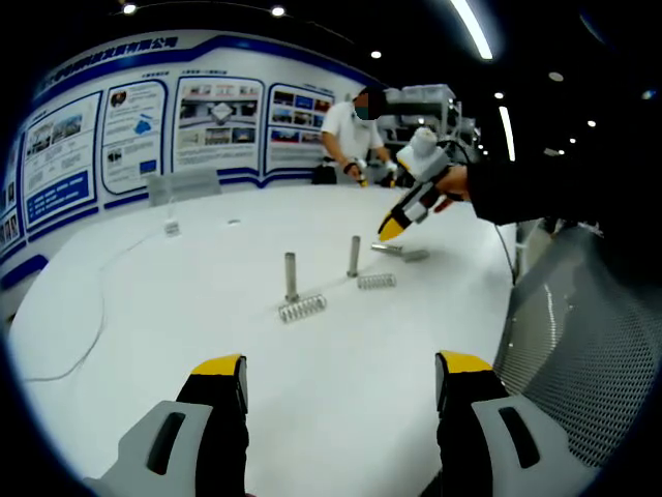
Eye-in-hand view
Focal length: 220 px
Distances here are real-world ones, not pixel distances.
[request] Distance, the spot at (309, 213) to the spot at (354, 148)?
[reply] About 101.8 cm.
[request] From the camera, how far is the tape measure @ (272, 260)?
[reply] I can't tell, because I don't see any tape measure.
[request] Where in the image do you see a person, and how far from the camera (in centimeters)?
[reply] (345, 125), 131.8 cm
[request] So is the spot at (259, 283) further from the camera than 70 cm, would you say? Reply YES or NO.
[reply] NO.
